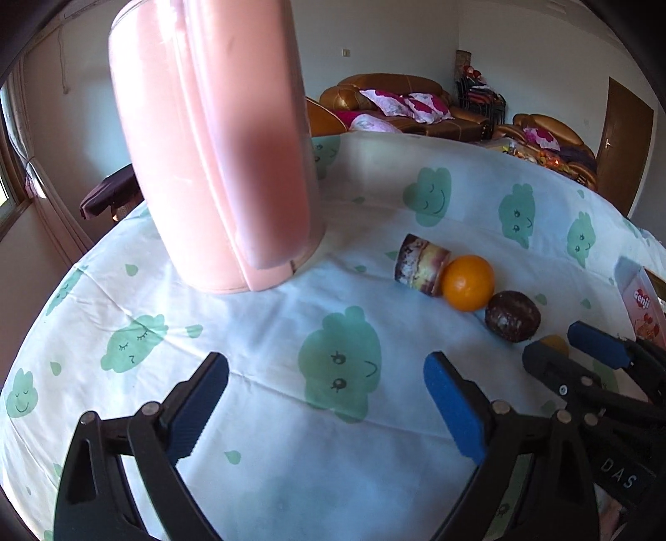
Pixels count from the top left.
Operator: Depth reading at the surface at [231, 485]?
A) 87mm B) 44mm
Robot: A)
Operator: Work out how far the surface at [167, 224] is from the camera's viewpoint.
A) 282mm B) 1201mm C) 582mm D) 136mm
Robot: D)
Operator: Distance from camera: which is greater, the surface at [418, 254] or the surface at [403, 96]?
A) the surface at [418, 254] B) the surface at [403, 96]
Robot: B)
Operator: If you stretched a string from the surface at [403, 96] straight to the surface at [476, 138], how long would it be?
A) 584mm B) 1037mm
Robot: B)
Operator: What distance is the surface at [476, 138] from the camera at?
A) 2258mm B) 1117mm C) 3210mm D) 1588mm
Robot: A)
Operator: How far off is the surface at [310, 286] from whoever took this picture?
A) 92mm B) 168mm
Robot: B)
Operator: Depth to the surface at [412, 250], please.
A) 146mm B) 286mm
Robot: A)
